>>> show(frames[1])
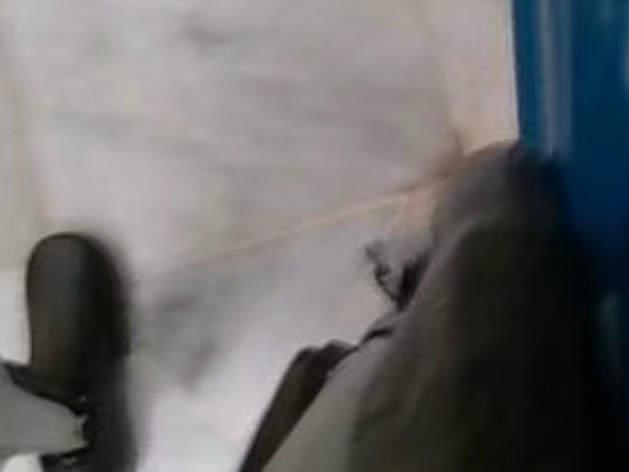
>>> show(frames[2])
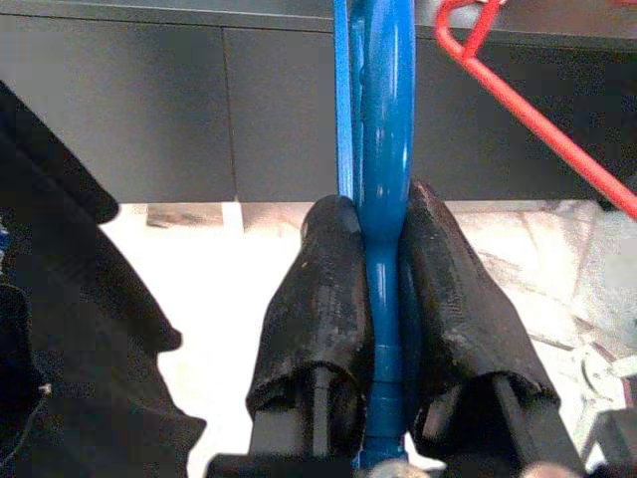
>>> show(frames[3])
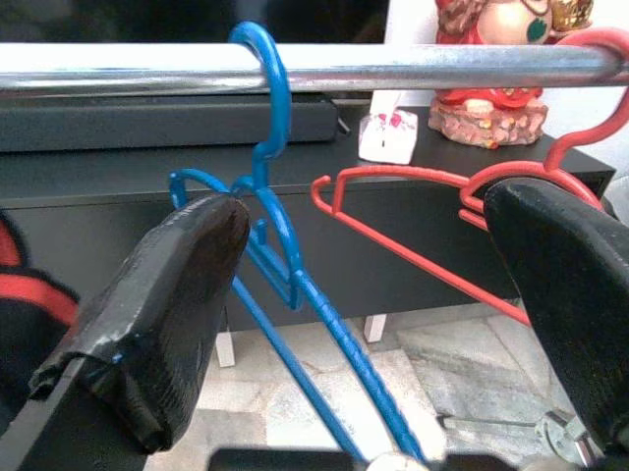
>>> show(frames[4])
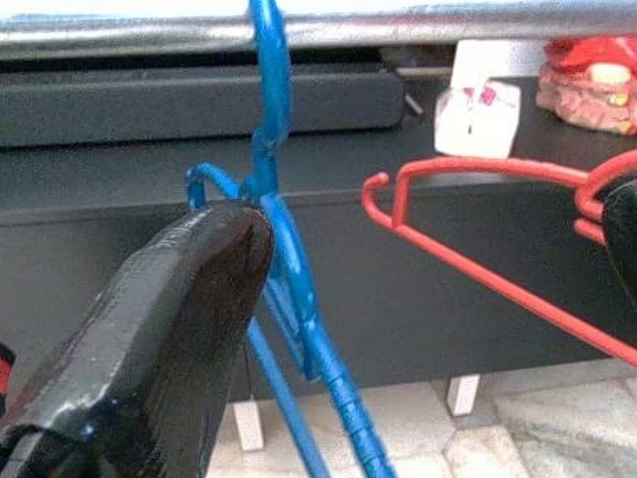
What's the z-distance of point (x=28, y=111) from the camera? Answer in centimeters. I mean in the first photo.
71.5
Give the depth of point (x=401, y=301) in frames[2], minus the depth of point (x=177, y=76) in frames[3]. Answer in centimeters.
-7.2
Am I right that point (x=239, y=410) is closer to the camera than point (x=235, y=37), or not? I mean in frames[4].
No
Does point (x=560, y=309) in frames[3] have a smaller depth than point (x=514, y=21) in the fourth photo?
Yes
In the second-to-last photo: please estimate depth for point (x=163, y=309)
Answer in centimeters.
6.0
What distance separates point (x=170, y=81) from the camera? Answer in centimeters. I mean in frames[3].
14.5
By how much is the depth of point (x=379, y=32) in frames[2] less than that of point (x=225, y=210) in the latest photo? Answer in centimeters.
2.0
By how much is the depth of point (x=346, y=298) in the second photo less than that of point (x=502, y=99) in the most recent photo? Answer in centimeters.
67.3
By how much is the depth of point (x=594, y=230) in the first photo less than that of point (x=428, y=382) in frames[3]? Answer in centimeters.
93.4
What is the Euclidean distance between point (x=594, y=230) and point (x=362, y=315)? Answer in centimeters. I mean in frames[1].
60.1
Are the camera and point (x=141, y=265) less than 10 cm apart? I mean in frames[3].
Yes
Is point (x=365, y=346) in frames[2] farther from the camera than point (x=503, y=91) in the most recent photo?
No
